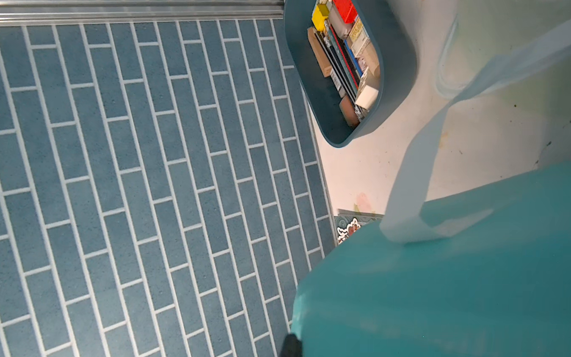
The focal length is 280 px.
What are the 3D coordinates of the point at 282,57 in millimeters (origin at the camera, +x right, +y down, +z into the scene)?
(-5, -257, 657)

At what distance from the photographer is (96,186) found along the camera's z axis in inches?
20.42

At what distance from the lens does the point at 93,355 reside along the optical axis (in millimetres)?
505

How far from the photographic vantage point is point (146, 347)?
53.4cm

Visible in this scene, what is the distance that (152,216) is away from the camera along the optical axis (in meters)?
0.55

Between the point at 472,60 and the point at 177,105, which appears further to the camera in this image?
the point at 177,105

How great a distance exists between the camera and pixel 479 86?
0.905 ft

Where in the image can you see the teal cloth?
[502, 293]

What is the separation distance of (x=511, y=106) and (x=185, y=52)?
1.807 feet

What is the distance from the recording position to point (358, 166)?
1.596ft

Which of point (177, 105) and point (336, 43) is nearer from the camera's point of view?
point (336, 43)

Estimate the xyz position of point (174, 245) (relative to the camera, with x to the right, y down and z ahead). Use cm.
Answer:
(-21.3, 12.2, 55.9)

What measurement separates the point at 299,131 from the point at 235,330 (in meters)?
0.43

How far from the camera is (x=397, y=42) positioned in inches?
12.76

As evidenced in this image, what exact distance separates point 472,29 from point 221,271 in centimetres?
54.5

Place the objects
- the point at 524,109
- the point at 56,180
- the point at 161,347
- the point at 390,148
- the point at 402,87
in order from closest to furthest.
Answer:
the point at 524,109, the point at 402,87, the point at 390,148, the point at 56,180, the point at 161,347

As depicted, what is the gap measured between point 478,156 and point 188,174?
48.5 cm

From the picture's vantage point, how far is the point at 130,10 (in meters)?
0.53
